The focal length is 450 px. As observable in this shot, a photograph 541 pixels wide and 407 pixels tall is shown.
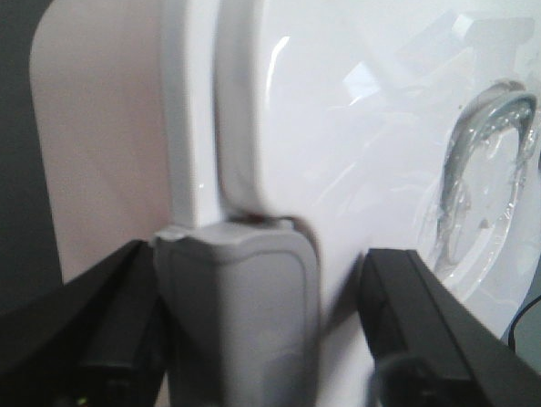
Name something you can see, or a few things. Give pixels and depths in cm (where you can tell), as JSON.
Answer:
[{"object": "thin cable", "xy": [525, 309]}, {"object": "grey latch", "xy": [236, 317], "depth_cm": 8.5}, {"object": "white bin", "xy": [351, 162], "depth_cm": 11.0}]

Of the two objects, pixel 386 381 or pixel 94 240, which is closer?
pixel 386 381

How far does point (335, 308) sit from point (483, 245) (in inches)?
5.88

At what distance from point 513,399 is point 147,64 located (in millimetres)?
79

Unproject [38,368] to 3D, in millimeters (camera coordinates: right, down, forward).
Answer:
(-32, 23, 64)

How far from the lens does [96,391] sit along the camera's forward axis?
0.073 m

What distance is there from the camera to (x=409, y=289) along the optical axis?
0.094m

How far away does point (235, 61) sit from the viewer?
0.080 m

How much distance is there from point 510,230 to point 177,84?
250 millimetres

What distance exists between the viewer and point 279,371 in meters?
0.099

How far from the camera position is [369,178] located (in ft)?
0.389

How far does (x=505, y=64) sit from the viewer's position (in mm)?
175

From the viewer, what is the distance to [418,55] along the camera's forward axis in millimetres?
123

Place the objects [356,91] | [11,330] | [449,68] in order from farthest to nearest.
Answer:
[449,68], [356,91], [11,330]

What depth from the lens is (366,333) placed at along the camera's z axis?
104 mm

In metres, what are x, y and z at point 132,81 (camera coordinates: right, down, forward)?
(-0.027, -0.024, 0.088)

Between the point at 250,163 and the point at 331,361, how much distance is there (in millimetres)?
62

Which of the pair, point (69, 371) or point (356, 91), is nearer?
point (69, 371)
